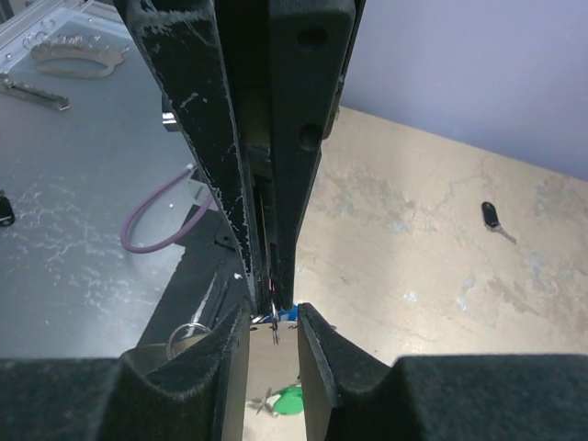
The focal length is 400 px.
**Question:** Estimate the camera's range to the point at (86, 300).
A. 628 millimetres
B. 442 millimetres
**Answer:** B

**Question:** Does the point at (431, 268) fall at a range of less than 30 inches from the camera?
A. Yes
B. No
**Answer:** A

